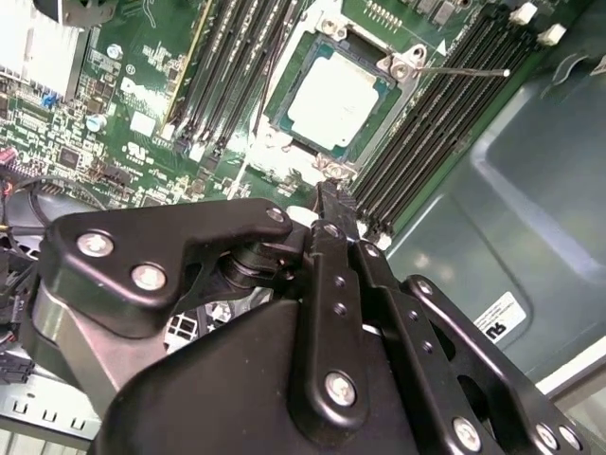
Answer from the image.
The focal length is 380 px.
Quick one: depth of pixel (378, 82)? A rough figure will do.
21 centimeters
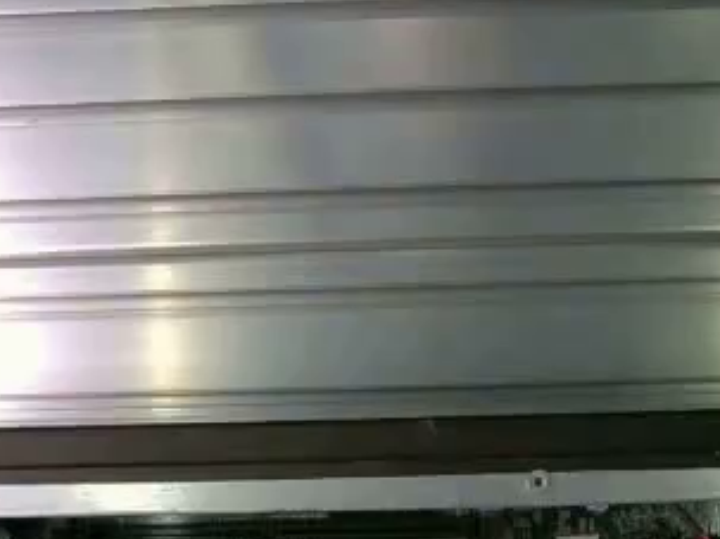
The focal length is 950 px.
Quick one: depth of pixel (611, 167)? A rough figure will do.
38 centimeters
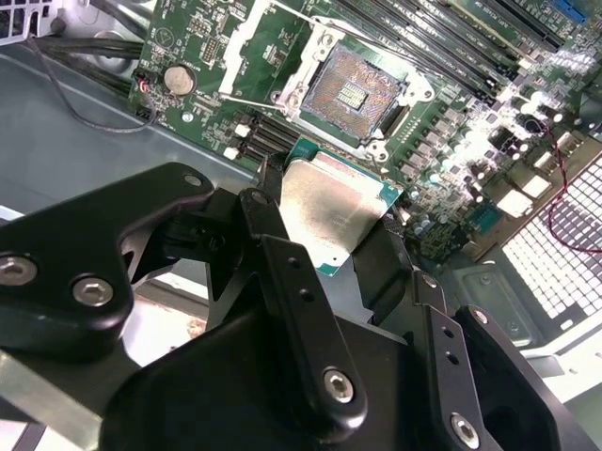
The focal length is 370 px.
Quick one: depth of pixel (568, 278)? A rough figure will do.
24 centimeters
